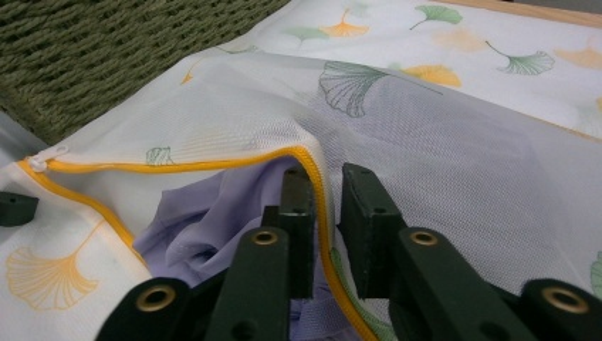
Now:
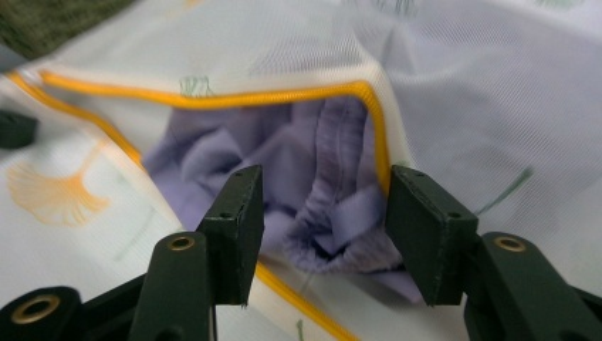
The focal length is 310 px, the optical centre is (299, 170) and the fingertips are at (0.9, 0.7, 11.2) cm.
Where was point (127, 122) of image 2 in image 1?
[122, 208]
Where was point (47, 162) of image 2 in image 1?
[45, 244]
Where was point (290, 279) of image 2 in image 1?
out of view
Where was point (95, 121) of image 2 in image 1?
[93, 205]
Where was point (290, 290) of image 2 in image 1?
out of view
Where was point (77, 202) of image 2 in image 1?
[69, 284]
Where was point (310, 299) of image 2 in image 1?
out of view
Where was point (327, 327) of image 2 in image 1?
out of view
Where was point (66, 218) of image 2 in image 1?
[57, 301]
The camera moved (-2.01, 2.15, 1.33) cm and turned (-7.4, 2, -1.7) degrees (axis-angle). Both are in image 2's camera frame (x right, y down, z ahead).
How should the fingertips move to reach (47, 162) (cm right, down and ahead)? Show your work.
Same point in image 1: (45, 244)
Lens distortion: small
With the camera's turn undone = (45, 244) rotated by (7.4, -2, 1.7) degrees = (30, 197)
Parallax in y = 197 − 162 = 35 px
Pixels from centre = 197 − 170 = 27 px
Depth = (focal length × move down − pixels from centre × move ahead) ÷ parallax = (310 × 2.15 − 27 × 1.33) ÷ 35 = (666.5 − 35.91) ÷ 35 = 630.59 ÷ 35 = 18.0 cm
Right of the camera ≈ -14.8 cm
Down from the camera ≈ -0.4 cm
Offset = (right, down, depth) − fingertips = (-14.8, -0.4, 18.0) − (0.9, 0.7, 11.2) = (-15.7, -1.1, 6.8) cm
Between the fingers? no
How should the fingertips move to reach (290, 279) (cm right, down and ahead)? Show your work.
Same point in image 1: out of view, so can't triangulate
Estimated depth ≈ 13.7 cm
Right of the camera = (x − centre x) × depth ÷ focal length = (290 − 299) × 13.7 ÷ 310 = -0.4 cm
Down from the camera = (y − centre y) × depth ÷ focal length = (279 − 170) × 13.7 ÷ 310 = 4.8 cm
Offset = (right, down, depth) − fingertips = (-0.4, 4.8, 13.7) − (0.9, 0.7, 11.2) = (-1.3, 4.1, 2.5) cm
Between the fingers? no
